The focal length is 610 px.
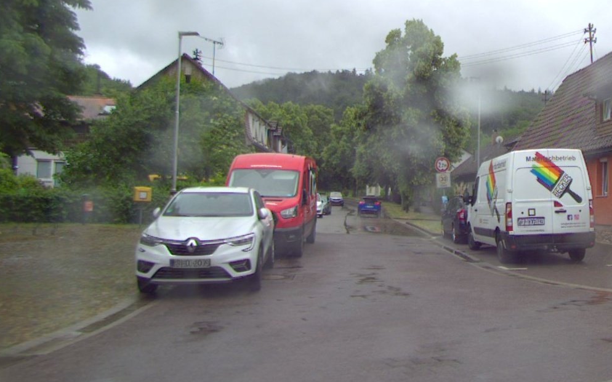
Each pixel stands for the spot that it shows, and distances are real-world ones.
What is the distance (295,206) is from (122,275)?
4.59 meters

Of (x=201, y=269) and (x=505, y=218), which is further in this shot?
(x=505, y=218)

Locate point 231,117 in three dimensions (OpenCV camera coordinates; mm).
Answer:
(-4275, -4214, 37358)

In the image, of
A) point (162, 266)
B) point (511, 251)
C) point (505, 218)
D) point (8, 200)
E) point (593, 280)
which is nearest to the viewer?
point (162, 266)

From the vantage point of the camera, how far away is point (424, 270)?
36.8 feet

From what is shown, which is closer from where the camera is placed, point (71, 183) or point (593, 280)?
point (593, 280)

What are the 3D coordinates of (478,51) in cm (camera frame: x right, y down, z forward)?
(691, -537, 2335)

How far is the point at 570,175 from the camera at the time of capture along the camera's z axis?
1263 centimetres

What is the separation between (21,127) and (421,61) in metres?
30.6

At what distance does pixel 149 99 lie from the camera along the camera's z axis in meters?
25.6

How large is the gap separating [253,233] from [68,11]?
830 centimetres

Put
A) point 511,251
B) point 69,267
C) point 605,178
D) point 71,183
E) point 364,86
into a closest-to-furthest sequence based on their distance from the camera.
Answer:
point 69,267
point 511,251
point 605,178
point 71,183
point 364,86

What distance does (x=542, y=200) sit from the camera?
41.4ft

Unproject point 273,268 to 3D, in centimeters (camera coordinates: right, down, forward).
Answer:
(-55, 136, 1144)

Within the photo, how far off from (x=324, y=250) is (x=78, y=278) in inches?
237

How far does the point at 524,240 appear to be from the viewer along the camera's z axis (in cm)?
1264

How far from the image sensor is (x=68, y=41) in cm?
1538

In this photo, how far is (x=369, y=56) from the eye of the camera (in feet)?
161

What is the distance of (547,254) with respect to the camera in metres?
13.4

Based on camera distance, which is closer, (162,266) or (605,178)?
(162,266)

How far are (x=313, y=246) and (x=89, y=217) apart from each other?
405 inches

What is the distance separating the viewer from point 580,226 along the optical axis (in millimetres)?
12595

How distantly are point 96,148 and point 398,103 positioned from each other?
25.6 metres
